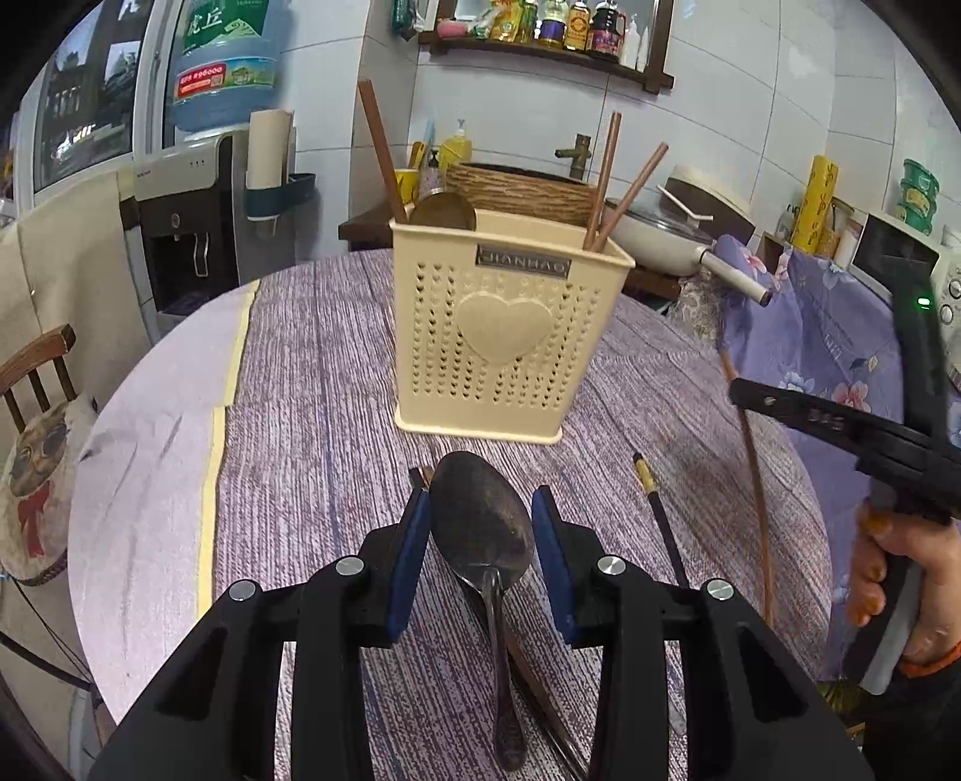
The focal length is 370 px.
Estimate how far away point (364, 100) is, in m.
0.134
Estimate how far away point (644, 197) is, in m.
0.980
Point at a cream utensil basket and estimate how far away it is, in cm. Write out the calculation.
Pixel: (502, 310)
Opposite edges: (395, 316), (600, 334)
Size in pixels = sqrt((600 - 395)^2 + (334 - 316)^2) = 206 px
True size: about 12.8 cm
Depth = focal length * true size / size in pixels = 370 * 12.8 / 206 = 23.0 cm
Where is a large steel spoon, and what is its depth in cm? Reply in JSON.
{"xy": [482, 532], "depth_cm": 14.0}
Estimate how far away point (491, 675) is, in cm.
15.3
